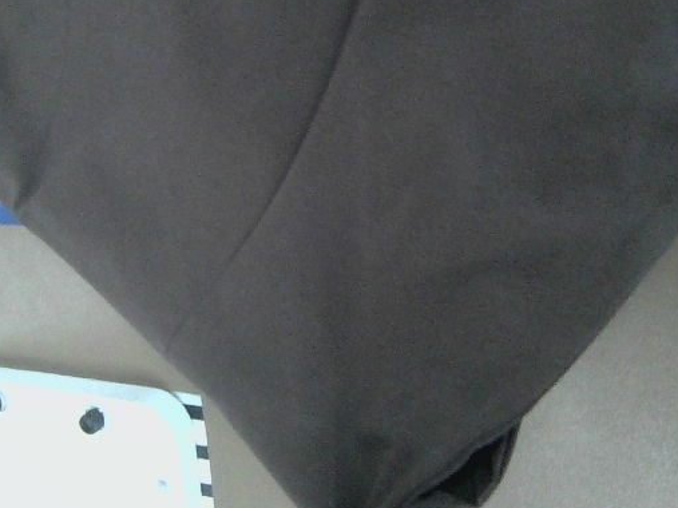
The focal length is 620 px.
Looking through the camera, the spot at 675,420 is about 21.3 centimeters away.
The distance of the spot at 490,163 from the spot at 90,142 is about 15.1 centimeters.
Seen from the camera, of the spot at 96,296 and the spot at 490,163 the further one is the spot at 96,296.
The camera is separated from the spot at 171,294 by 24.2 centimeters.
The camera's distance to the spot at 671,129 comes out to 18.6 centimeters.
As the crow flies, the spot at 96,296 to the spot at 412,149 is 16.1 centimeters.
